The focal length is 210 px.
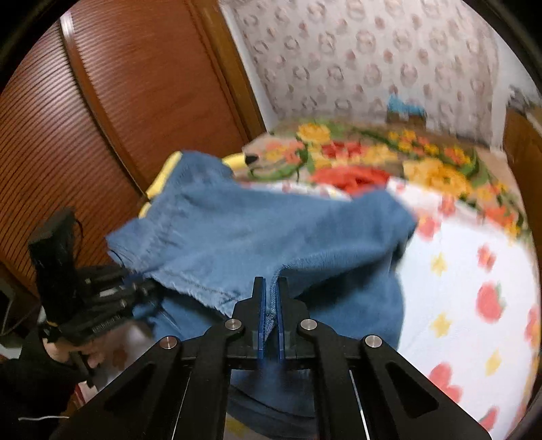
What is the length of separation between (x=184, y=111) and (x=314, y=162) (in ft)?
2.014

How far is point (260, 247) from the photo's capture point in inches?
8.33

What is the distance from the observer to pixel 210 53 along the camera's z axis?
77.0cm

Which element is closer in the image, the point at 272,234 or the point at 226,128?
the point at 272,234

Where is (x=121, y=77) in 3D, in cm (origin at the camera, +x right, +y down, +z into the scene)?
(-54.7, -57.5, 49.0)

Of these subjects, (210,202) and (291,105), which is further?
(291,105)

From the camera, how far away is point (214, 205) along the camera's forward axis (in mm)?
258

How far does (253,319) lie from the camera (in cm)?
8.1

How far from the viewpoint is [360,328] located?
142mm

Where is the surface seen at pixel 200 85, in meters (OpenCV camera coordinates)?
(-0.320, -0.694, 0.809)

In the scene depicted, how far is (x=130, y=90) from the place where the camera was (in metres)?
0.551

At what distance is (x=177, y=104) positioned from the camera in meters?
0.746

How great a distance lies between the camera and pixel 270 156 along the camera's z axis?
3.067ft

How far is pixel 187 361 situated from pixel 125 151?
0.827 m

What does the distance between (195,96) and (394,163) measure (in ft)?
3.001

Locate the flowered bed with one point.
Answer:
[467,271]

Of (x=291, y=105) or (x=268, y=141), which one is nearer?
(x=268, y=141)

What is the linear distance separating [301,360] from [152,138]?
0.898m
